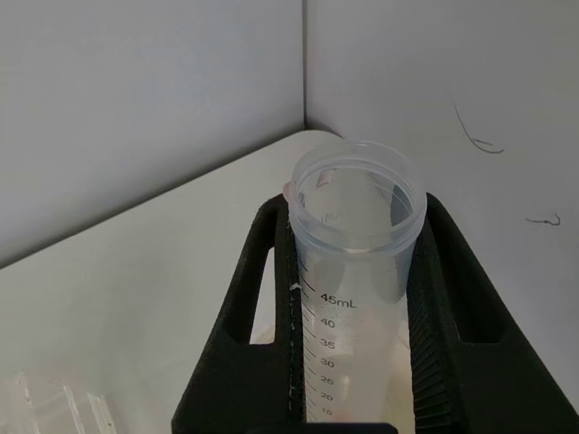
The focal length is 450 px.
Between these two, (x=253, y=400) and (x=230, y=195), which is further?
(x=230, y=195)

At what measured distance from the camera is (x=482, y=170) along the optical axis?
18.1 centimetres

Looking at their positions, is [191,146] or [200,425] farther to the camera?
[191,146]

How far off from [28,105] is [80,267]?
99mm

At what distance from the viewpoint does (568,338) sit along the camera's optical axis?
0.181 meters

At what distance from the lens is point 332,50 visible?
249mm

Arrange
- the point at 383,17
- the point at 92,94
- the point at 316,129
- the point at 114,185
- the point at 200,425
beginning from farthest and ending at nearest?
the point at 316,129 > the point at 114,185 > the point at 92,94 > the point at 383,17 > the point at 200,425

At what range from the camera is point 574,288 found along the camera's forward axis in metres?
0.164

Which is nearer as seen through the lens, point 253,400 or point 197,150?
point 253,400

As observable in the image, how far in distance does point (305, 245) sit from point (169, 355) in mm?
138

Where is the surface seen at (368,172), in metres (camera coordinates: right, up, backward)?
(0.029, 0.016, -0.162)

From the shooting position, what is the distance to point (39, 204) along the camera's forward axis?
0.862 feet

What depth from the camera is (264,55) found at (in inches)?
10.53

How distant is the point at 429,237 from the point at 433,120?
0.075 m

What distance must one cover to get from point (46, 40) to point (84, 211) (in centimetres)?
11.6

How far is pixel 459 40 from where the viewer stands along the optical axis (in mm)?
159

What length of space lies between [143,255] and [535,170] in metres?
0.214

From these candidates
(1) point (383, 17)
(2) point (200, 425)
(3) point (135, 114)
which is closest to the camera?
(2) point (200, 425)

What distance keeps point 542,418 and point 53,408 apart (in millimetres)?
225

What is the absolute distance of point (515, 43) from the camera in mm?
138

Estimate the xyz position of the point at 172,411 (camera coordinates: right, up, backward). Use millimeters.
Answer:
(-59, -99, -230)

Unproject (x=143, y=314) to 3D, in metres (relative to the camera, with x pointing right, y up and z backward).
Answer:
(-0.081, -0.055, -0.255)

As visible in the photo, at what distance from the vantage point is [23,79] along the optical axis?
0.205 metres
